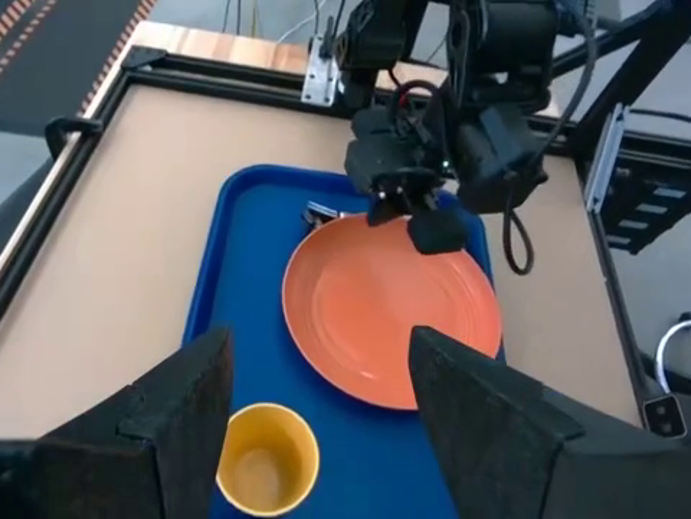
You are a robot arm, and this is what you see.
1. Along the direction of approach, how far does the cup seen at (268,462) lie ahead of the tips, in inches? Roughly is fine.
around 11 inches
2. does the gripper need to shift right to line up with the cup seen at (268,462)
no
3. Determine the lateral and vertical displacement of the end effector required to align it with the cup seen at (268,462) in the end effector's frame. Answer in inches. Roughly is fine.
left: 1 inch, then down: 12 inches
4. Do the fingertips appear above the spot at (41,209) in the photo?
no
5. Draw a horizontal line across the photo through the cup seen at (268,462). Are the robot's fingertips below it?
no
